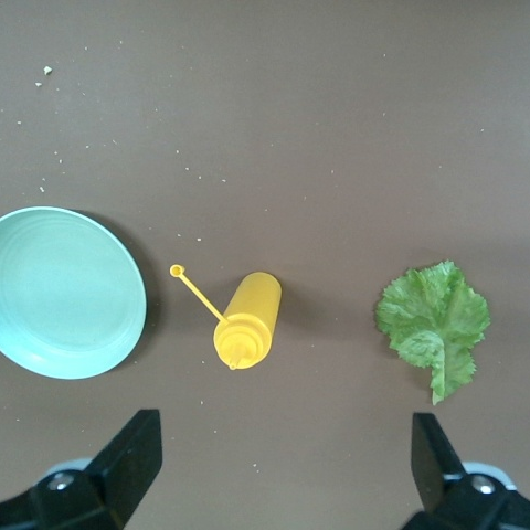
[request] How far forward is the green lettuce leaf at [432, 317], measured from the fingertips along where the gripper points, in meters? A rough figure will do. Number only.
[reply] 0.31
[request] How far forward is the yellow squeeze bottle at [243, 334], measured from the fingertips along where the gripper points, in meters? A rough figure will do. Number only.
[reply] 0.17
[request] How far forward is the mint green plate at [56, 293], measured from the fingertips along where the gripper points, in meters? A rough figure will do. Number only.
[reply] 0.33
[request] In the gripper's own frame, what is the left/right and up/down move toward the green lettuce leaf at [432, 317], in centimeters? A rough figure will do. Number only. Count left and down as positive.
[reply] [-14, 3]
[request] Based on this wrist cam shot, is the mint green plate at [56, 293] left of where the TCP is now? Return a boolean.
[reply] true
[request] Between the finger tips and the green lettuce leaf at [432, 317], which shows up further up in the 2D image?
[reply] the green lettuce leaf at [432, 317]
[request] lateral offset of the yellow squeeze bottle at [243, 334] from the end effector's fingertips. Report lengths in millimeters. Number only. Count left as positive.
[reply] 47
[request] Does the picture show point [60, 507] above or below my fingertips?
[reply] below
